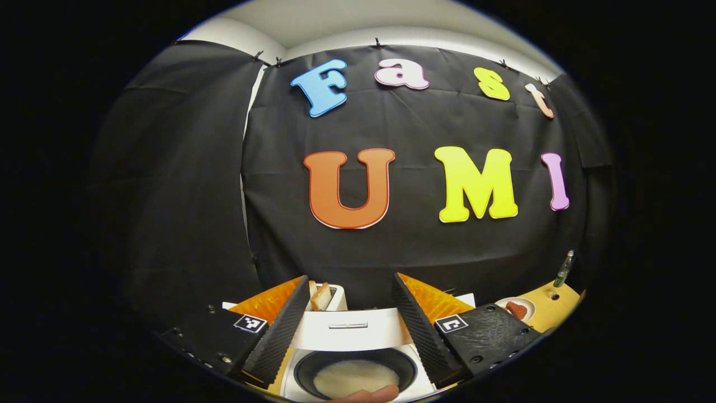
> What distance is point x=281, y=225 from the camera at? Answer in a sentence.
Seen from the camera, point x=281, y=225 lies at a depth of 59.7 centimetres.
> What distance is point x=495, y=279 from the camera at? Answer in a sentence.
Seen from the camera, point x=495, y=279 lies at a depth of 49.0 centimetres.
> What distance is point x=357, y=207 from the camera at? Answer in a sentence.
Seen from the camera, point x=357, y=207 lies at a depth of 58.7 centimetres.
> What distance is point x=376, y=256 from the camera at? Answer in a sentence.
Seen from the camera, point x=376, y=256 lies at a depth of 57.7 centimetres.
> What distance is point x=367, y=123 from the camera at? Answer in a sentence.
Seen from the camera, point x=367, y=123 lies at a depth of 58.0 centimetres.
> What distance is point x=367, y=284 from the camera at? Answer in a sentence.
Seen from the camera, point x=367, y=284 lies at a depth of 58.2 centimetres.
